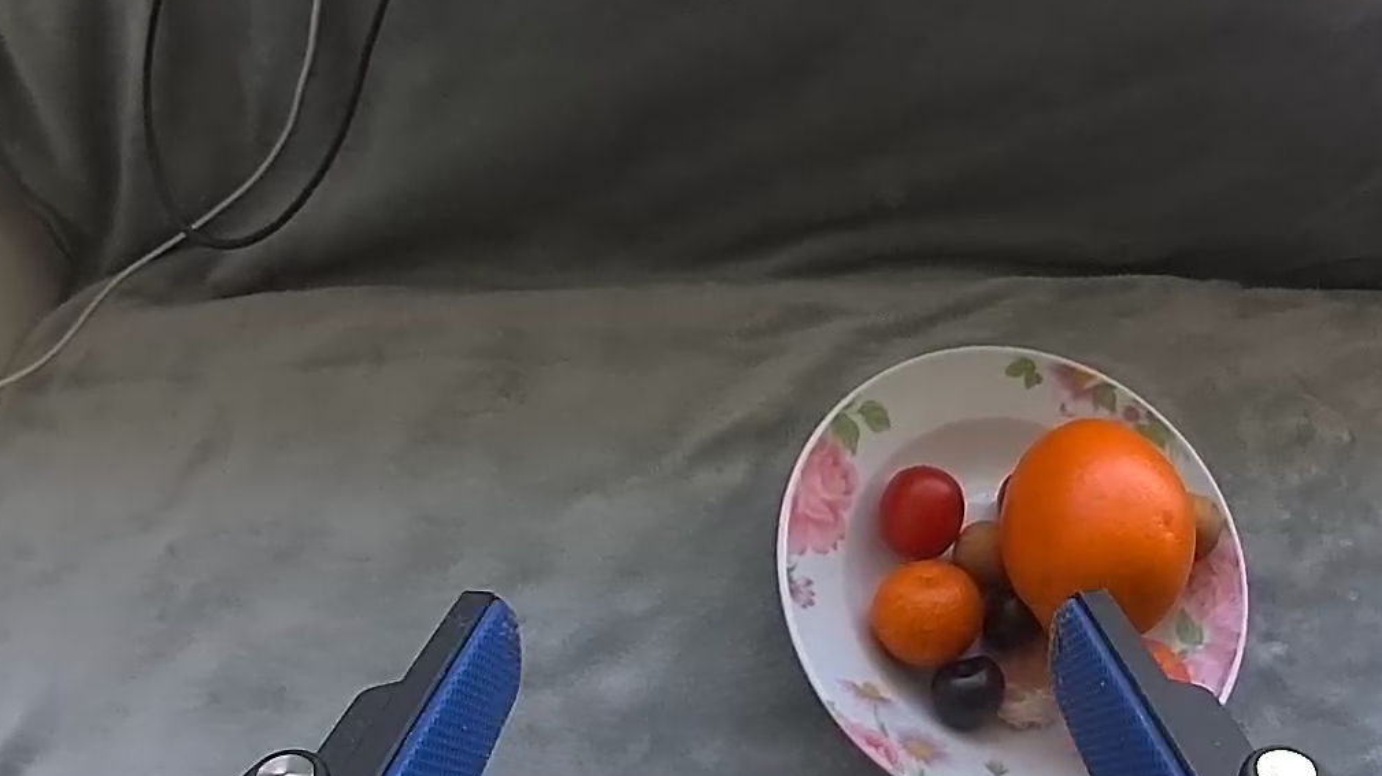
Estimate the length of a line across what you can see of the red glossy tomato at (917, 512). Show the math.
Actual span ≈ 3.1 cm
Endpoints: (878, 512), (964, 512)
Apparent span = 964 - 878 = 86 px
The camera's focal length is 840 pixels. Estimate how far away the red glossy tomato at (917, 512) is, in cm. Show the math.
Depth = focal length · actual span / apparent span = 840 · 3.1 / 86 = 30.3 cm
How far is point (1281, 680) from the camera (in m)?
0.29
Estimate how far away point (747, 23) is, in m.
0.28
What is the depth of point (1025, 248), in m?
0.39
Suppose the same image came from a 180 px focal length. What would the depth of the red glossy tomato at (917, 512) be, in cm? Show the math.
Depth = focal length · actual span / apparent span = 180 · 3.1 / 86 = 6.5 cm
